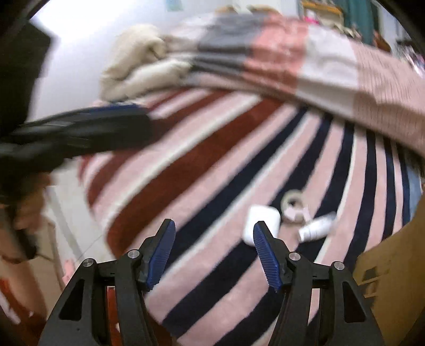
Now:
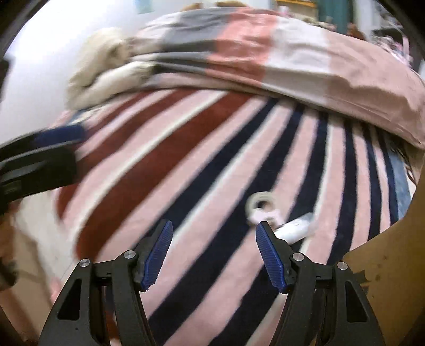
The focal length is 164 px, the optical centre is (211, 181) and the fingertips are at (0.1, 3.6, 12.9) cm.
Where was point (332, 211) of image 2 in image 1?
[352, 214]
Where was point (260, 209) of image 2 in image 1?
[292, 206]
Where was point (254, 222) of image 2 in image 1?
[287, 217]
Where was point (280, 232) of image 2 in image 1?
[307, 228]
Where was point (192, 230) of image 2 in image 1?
[233, 220]
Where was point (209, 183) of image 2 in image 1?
[249, 180]
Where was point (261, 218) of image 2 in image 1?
[291, 214]
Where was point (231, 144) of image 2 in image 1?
[267, 147]
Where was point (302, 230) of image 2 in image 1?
[325, 229]
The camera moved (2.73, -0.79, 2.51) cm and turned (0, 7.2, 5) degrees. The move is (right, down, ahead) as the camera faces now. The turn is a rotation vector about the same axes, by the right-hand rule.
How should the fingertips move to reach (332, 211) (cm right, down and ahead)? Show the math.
In image 1: (352, 214)
Lens distortion: too large to triangulate
Depth by eye: about 17.2 cm
Right of the camera: about 16.0 cm
Down from the camera: about 4.0 cm
Offset = (right, down, depth) - fingertips = (16.0, 4.0, 17.2) - (0.1, 3.6, 12.9) = (15.9, 0.4, 4.3) cm
If I closed now, would that point be between the fingertips? no
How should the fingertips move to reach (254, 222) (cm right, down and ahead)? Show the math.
In image 1: (287, 217)
Lens distortion: too large to triangulate
Depth by eye: about 17.2 cm
Right of the camera: about 4.7 cm
Down from the camera: about 4.5 cm
Offset = (right, down, depth) - fingertips = (4.7, 4.5, 17.2) - (0.1, 3.6, 12.9) = (4.6, 0.9, 4.3) cm
If I closed now, would that point be between the fingertips? no
